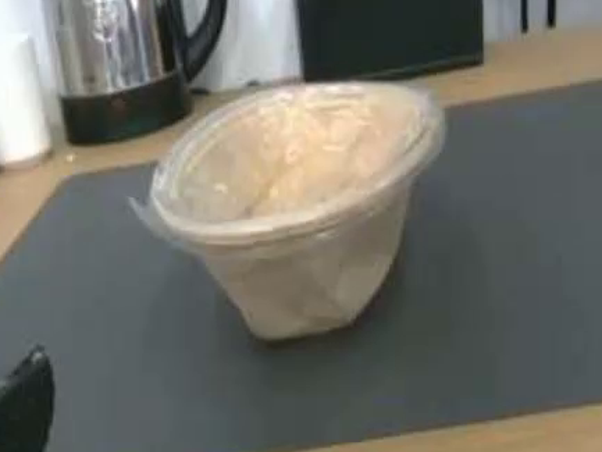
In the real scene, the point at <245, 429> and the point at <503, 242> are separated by 19 centimeters, point to point.
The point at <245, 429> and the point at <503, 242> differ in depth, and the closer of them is the point at <245, 429>.
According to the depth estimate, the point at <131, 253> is 48 centimeters from the camera.
